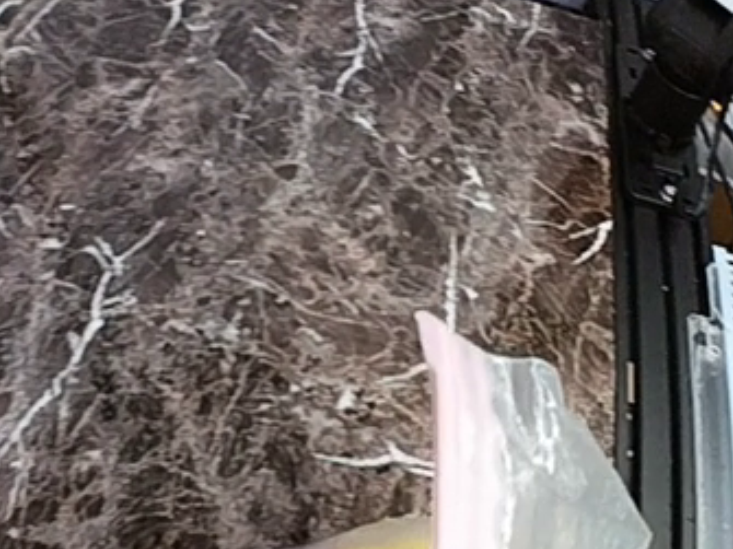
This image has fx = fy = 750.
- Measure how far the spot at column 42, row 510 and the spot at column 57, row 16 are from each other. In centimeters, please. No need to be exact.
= 42
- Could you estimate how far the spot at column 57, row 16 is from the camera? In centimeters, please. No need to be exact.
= 59
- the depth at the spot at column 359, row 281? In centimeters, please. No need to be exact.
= 48
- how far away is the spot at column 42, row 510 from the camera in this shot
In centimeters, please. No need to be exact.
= 37
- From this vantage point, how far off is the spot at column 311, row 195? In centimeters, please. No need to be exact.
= 51
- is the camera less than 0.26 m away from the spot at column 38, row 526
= no
